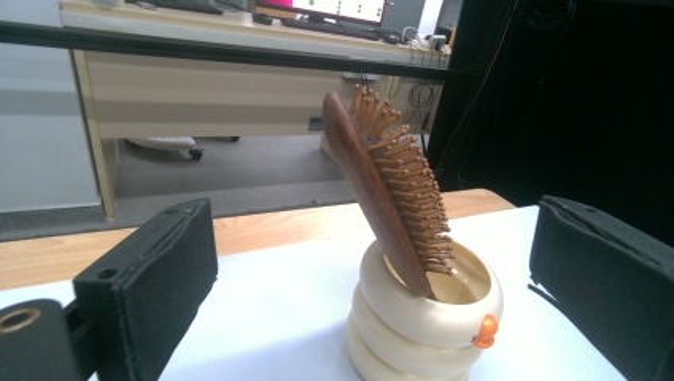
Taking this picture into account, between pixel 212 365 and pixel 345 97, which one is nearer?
pixel 212 365

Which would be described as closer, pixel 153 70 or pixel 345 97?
pixel 153 70

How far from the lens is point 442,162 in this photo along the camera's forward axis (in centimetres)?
148.3

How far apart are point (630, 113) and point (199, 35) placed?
4.574 ft

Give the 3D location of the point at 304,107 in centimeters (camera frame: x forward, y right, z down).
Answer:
(146.4, -14.2, -35.5)

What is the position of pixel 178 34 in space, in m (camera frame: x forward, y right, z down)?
(1.085, -0.503, -0.497)

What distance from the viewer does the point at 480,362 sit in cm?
29.7

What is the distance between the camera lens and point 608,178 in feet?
3.785

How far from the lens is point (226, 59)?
0.918 meters

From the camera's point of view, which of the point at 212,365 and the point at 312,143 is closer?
the point at 212,365

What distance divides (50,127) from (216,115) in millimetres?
517

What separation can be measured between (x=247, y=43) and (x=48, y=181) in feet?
2.707

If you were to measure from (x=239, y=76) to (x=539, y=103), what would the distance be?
117.8cm

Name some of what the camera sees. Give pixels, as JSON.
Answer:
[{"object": "lit monitor", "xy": [331, 7]}]

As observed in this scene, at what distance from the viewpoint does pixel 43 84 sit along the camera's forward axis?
102.1 cm

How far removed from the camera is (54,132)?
1.094 meters

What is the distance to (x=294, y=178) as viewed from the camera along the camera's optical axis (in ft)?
6.035

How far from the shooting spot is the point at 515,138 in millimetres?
1472
